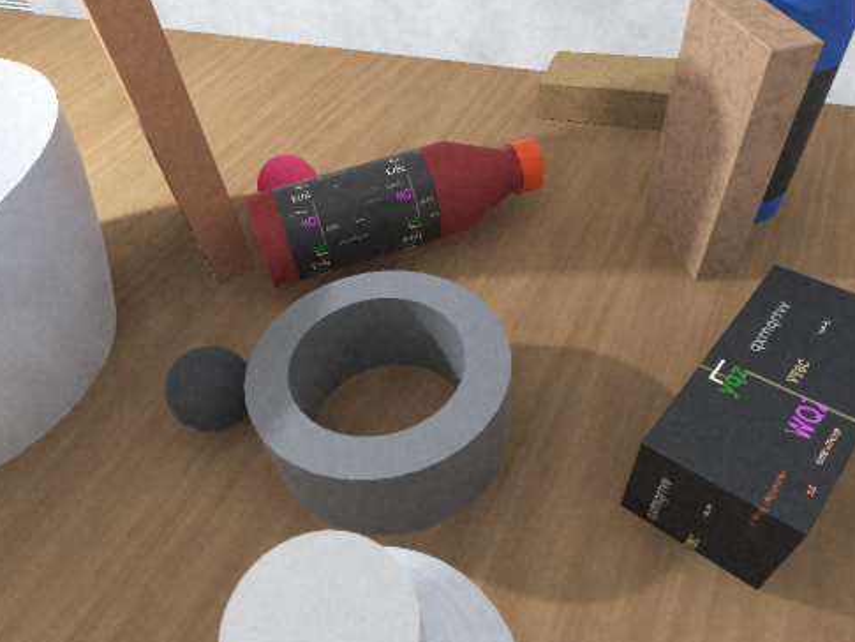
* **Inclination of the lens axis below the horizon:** 46 deg
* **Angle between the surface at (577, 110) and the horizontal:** 90 deg
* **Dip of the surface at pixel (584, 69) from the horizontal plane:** 0 deg
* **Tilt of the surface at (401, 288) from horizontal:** 0 deg
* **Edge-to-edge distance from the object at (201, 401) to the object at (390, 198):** 0.06 m
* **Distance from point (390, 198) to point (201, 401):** 0.15 m
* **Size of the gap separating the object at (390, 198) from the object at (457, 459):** 0.05 m
